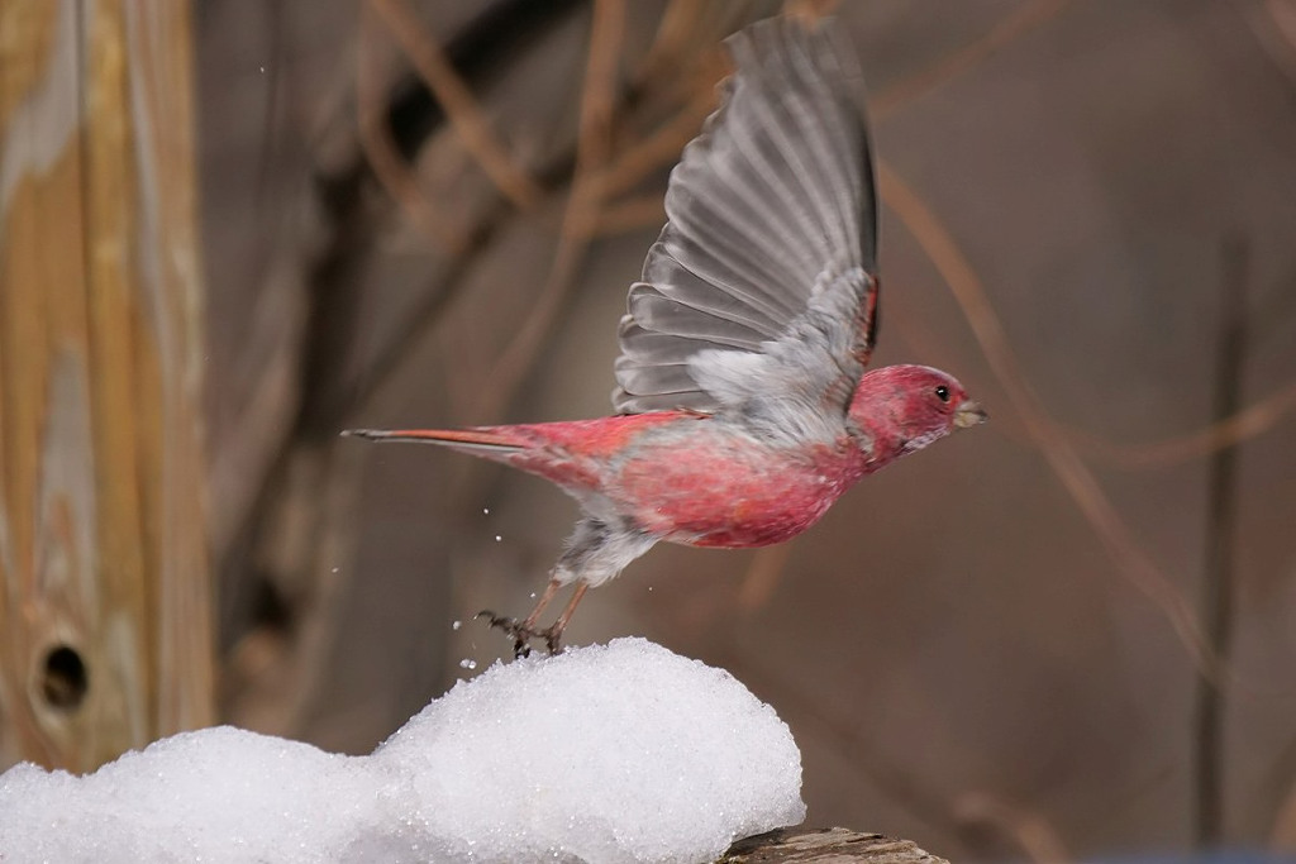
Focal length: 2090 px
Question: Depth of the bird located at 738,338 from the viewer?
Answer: approximately 50.4 cm

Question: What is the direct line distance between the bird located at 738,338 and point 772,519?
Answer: approximately 4.4 cm

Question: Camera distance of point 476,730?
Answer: approximately 49.6 cm

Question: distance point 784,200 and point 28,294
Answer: approximately 19.5 cm

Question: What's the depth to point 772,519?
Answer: approximately 50.7 cm

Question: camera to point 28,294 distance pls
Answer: approximately 52.9 cm

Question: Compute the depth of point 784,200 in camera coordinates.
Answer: approximately 48.1 cm

